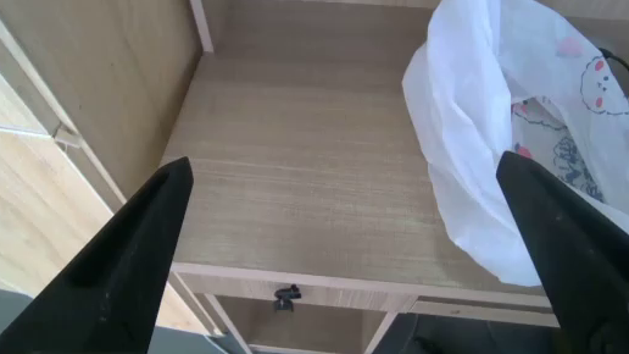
What's the z-distance of the bag located at (525, 142) from the camera in cm? About 51.1 centimetres from the camera.
Estimate the camera's range to the spot at (399, 119). Use cm. About 52.7 centimetres from the camera.
The spot at (55, 321) — depth in cm? 7.2 centimetres from the camera.
What depth does the camera see the spot at (369, 153) at in cm? It's about 49.2 centimetres away.
Please tell me the depth of the spot at (263, 316) as seen from the camera. Use cm. 95.1 centimetres from the camera.
